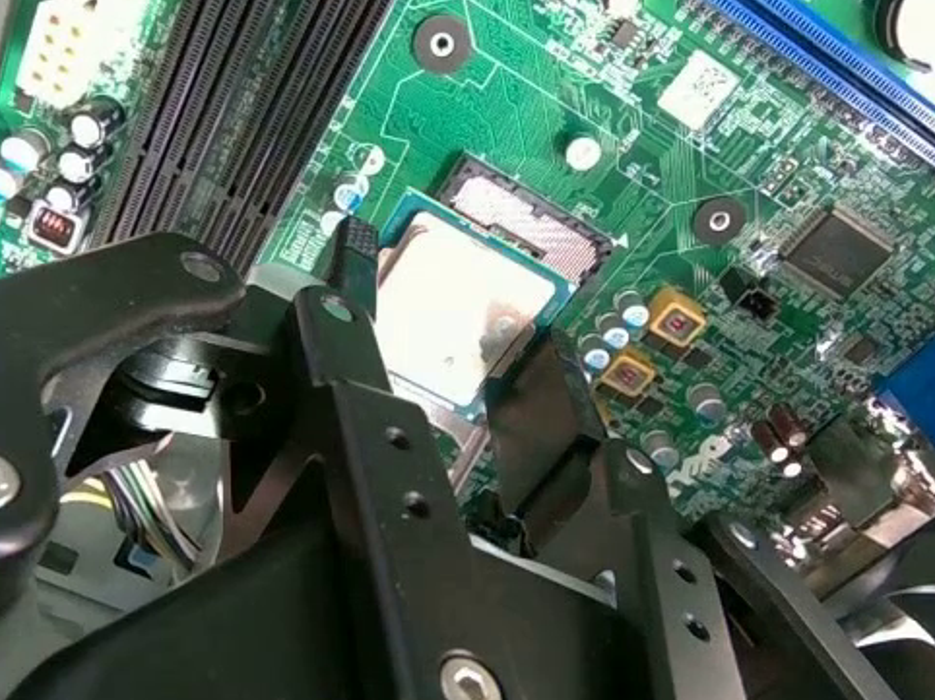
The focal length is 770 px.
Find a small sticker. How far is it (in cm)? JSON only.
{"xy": [705, 82], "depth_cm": 15.9}
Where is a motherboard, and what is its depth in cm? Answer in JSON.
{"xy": [712, 144], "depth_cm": 16.6}
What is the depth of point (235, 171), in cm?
17.1
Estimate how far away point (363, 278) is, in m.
0.129
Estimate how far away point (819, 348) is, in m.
0.194
